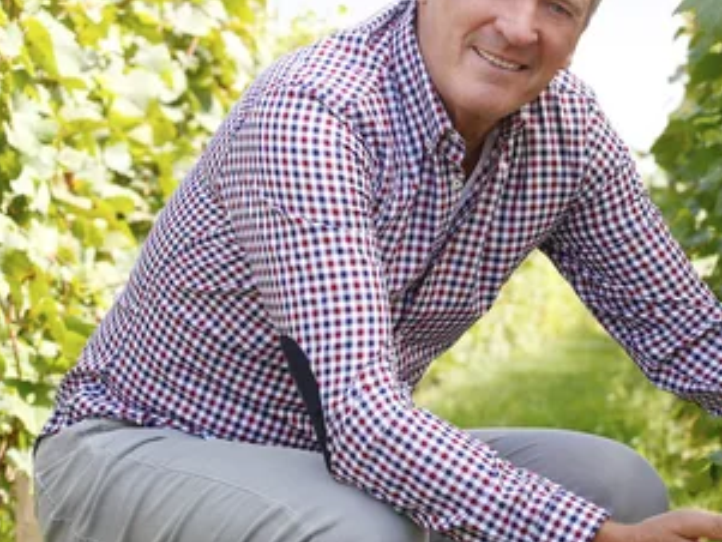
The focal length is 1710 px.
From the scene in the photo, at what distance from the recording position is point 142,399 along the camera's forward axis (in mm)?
2780

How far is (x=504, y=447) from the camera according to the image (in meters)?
2.91

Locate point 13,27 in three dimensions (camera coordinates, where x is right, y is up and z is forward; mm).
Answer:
(-784, 551, 3945)

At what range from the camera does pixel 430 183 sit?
2.62m

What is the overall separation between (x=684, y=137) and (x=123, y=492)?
102 inches

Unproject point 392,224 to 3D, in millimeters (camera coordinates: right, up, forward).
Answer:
(47, 71, 2594)

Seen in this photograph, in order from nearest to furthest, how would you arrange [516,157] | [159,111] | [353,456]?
[353,456] < [516,157] < [159,111]

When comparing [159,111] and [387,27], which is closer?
[387,27]

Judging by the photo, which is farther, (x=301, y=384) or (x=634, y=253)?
(x=634, y=253)

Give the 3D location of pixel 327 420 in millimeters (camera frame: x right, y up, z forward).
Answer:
(-45, -201, 2317)

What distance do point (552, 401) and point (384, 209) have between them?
668cm

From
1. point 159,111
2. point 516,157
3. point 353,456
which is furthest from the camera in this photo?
point 159,111

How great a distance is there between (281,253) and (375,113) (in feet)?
0.94

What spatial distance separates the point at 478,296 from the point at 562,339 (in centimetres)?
1294

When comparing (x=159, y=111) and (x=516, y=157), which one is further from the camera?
(x=159, y=111)

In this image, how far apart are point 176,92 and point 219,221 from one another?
2705 millimetres

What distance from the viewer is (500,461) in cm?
226

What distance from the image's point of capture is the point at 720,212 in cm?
392

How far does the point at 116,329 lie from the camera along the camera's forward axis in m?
2.83

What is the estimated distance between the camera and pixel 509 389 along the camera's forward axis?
33.2 feet

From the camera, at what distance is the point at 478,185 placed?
271 centimetres

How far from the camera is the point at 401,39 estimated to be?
2655 millimetres

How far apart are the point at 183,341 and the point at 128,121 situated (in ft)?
6.93
